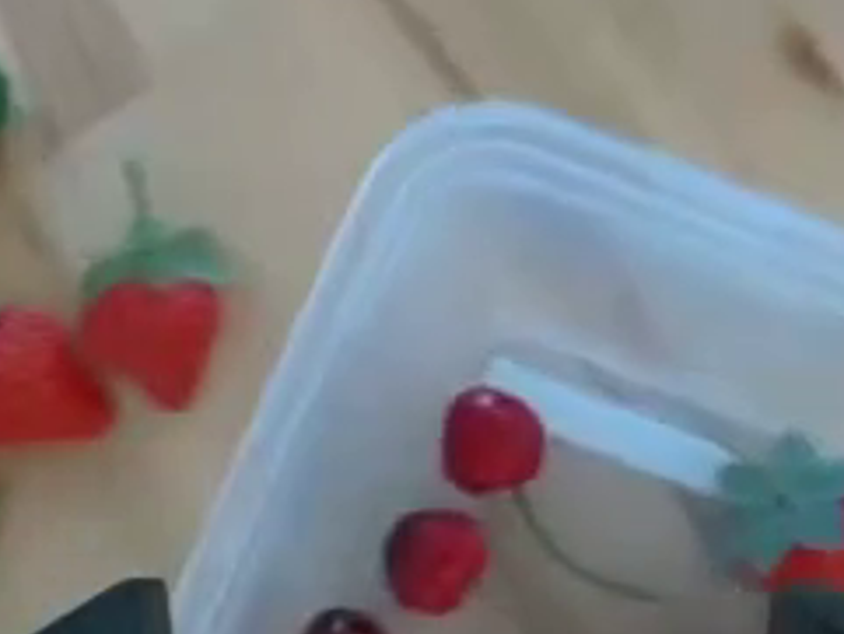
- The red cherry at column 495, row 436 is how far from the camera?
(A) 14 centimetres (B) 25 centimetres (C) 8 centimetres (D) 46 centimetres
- (B)
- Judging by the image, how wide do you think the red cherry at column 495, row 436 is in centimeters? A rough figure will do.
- 2 centimetres
